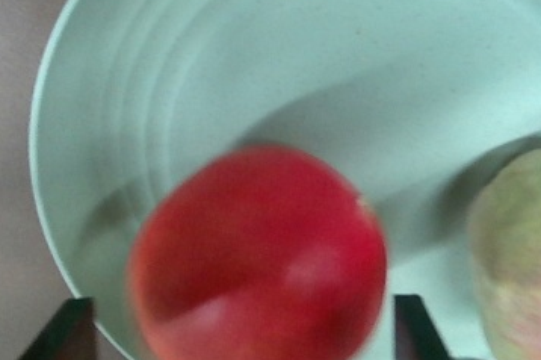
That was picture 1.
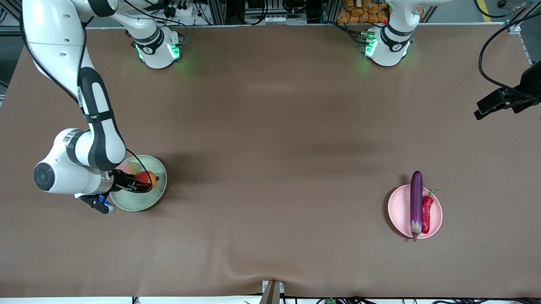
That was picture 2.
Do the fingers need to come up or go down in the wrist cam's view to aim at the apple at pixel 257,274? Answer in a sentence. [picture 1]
Shift up.
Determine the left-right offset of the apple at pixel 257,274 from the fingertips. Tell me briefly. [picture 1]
Close to 0.4 cm right.
